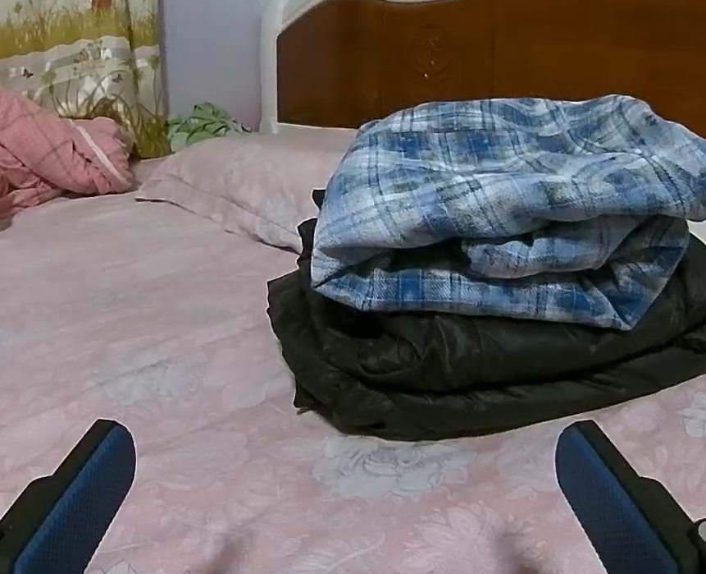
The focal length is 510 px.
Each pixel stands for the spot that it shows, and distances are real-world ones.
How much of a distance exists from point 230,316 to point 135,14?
106.8cm

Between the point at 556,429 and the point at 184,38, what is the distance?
4.593 feet

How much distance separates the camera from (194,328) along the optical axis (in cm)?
38.7

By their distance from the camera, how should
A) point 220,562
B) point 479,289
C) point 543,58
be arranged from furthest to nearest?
point 543,58 > point 479,289 > point 220,562

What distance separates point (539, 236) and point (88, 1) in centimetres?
121.2

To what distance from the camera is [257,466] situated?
0.24 metres

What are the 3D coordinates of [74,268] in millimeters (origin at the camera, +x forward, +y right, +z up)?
(522, -324, 19)

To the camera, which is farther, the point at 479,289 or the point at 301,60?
the point at 301,60

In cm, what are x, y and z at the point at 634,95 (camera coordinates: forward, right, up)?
(54.7, 36.6, 24.5)

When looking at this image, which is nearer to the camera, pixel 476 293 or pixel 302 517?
pixel 302 517

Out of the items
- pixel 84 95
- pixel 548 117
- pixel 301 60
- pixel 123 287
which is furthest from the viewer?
pixel 301 60

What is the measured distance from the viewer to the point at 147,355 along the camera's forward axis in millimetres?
342

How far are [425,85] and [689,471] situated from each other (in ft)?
2.70

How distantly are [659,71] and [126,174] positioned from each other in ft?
2.93

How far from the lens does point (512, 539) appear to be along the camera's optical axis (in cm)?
17.5

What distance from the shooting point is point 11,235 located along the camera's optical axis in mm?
648

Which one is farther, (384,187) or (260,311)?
(260,311)

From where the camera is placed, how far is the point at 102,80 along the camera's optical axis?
101.8cm

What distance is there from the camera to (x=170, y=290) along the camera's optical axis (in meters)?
0.46

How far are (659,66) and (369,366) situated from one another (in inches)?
22.17

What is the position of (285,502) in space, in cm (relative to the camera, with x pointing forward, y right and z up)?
(21.0, -3.0, -9.7)

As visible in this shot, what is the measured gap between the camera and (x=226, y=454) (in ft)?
0.81

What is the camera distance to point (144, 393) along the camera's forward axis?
299 mm
